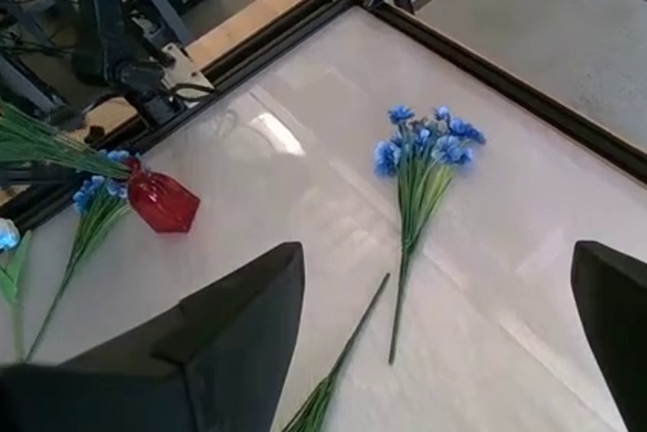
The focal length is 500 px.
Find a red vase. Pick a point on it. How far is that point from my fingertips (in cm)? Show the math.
Where the fingertips would meet: at (439, 267), depth ≈ 10.9 cm
Red vase: at (164, 200), depth ≈ 61.5 cm
Forward = object depth - fingertip depth = 61.5 - 10.9 = 50.6 cm
Right of the fingertips ≈ -29.4 cm
Down from the fingertips ≈ 0.4 cm
Straight-line distance = √(forward² + right² + down²) = √(50.6² + (-29.4)² + 0.4²) = 58.5 cm
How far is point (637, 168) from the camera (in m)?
0.530
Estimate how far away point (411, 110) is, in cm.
66.9
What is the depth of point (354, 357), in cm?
49.7
